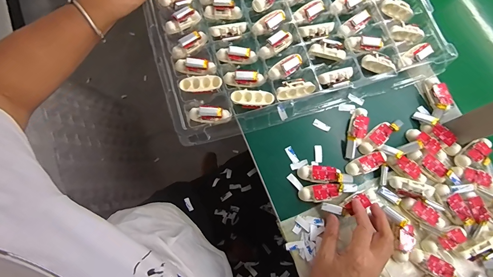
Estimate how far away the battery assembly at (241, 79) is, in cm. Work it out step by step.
Edges: (223, 79), (265, 79)
Actual span ≈ 6.8 cm
Apparent span = 265 − 223 = 42 px
Focal length ≈ 270 px
Distance from the camera = focal length × actual span / apparent span = 270 × 6.8 / 42 = 43.7 cm
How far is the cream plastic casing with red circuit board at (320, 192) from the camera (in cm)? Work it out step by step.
Edges: (297, 194), (341, 190)
Actual span ≈ 6.6 cm
Apparent span = √((341 − 297)² + (194 − 190)²) = 44 px
Distance from the camera = focal length × actual span / apparent span = 270 × 6.6 / 44 = 40.5 cm
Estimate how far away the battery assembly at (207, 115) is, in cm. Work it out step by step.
Edges: (188, 113), (231, 115)
Actual span ≈ 6.8 cm
Apparent span = √((231 − 188)² + (115 − 113)²) = 43 px
Distance from the camera = focal length × actual span / apparent span = 270 × 6.8 / 43 = 42.7 cm
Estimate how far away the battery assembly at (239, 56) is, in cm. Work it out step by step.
Edges: (216, 52), (257, 58)
Actual span ≈ 6.8 cm
Apparent span = √((257 − 216)² + (58 − 52)²) = 41 px
Distance from the camera = focal length × actual span / apparent span = 270 × 6.8 / 41 = 44.8 cm
